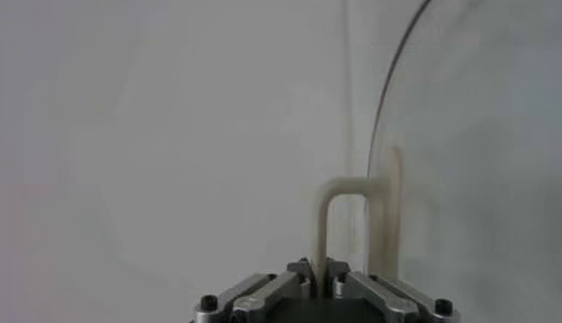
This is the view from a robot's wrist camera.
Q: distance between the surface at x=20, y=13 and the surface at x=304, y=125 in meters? 0.451
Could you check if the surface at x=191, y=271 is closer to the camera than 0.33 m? No
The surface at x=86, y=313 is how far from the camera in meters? 0.552
